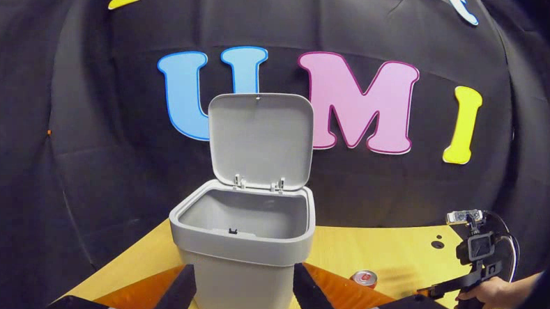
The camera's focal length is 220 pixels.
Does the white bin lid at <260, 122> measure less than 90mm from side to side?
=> no
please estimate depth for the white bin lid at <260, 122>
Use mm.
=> 393
